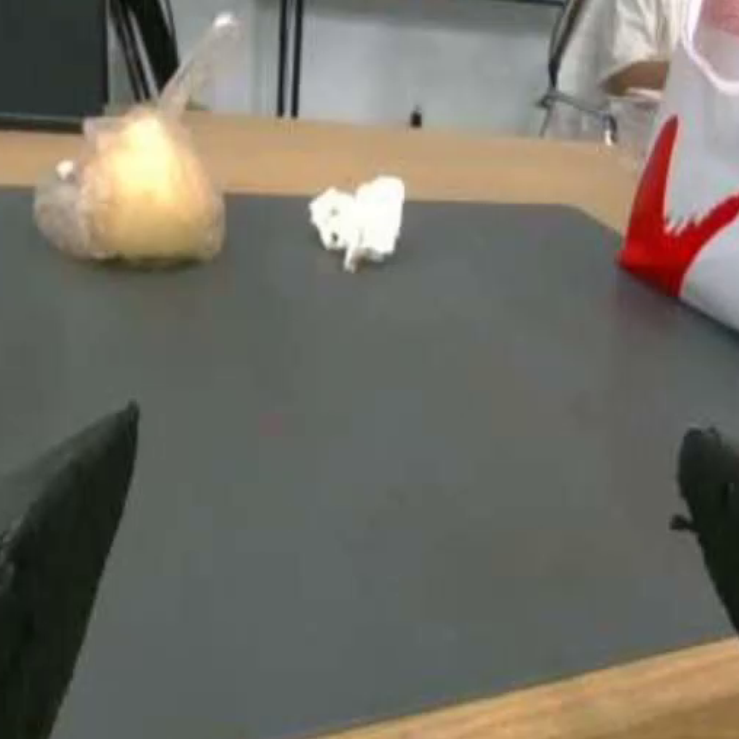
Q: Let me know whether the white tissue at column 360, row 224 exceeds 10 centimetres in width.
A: No
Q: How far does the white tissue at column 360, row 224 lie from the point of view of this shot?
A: 43.4 centimetres
